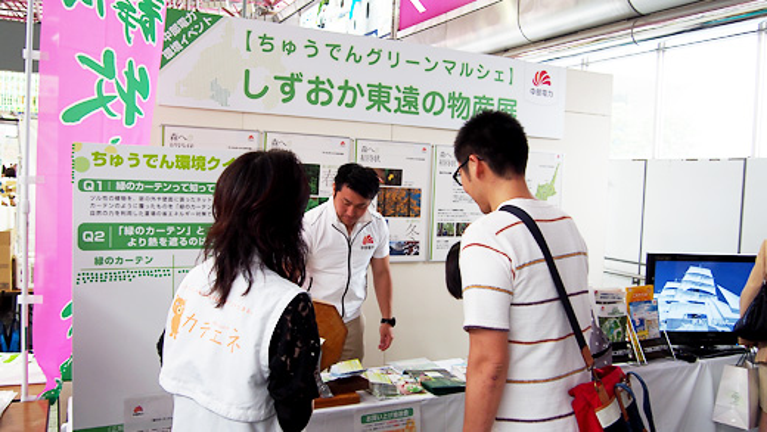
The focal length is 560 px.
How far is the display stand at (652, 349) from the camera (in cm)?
256.8
